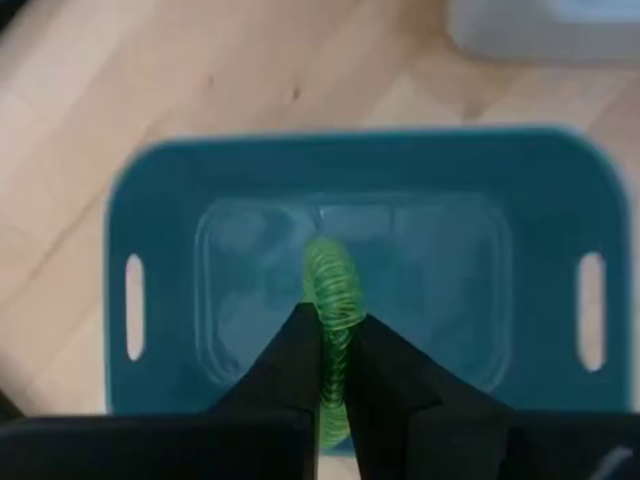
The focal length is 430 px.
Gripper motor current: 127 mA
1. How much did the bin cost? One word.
Unknown
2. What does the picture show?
A black gripper holds a green coiled object over a teal bin on a light wooden surface.
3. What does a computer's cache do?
It keeps frequently used data close at hand so it can be accessed faster.
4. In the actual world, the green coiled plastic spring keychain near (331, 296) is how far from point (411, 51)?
The straight-line distance between the green coiled plastic spring keychain near (331, 296) and point (411, 51) is 19.7 cm.
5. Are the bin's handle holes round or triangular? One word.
Neither—elongated
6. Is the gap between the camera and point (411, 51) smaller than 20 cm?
nope
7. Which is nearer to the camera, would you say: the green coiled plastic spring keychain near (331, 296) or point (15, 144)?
Looking at the green coiled plastic spring keychain near (331, 296) and point (15, 144), what sits nearer the lens is the green coiled plastic spring keychain near (331, 296).
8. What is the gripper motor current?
The gripper motor current is 127 mA.
